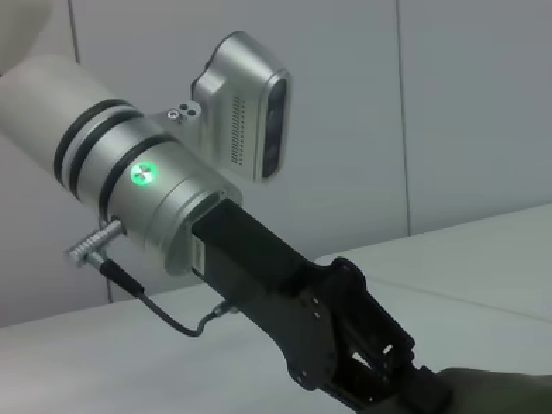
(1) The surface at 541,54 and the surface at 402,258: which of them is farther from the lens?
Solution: The surface at 541,54.
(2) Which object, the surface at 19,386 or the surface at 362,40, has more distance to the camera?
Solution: The surface at 362,40.
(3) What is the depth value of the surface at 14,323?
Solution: 87.8 cm.
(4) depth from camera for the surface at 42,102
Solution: 47.3 cm.
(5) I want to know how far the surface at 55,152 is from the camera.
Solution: 47.1 cm.
